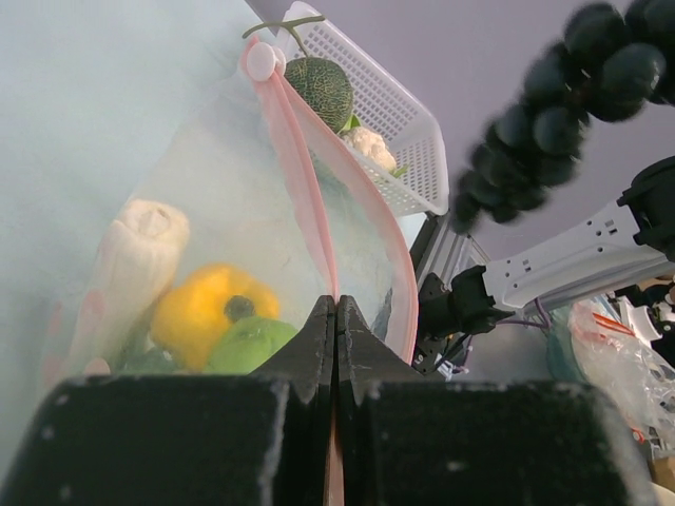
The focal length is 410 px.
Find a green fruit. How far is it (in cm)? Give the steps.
Pixel: (320, 79)
Edges: (299, 58), (351, 115)
Size in pixels = √((351 − 299)² + (115 − 58)²) = 77 px
Real size ≈ 10.2 cm
Depth = focal length × real size ÷ size in pixels = 410 × 10.2 ÷ 77 = 54.3 cm
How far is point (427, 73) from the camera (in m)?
0.750
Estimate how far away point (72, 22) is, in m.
0.471
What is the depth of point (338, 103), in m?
0.561
